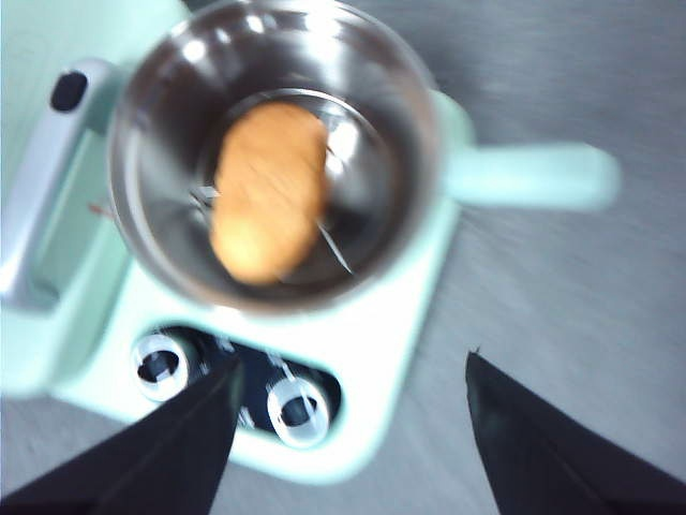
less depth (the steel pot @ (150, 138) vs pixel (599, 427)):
steel pot @ (150, 138)
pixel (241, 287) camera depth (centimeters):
23
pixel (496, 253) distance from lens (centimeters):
35
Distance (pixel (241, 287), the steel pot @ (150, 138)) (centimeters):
8
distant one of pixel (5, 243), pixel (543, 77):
pixel (543, 77)
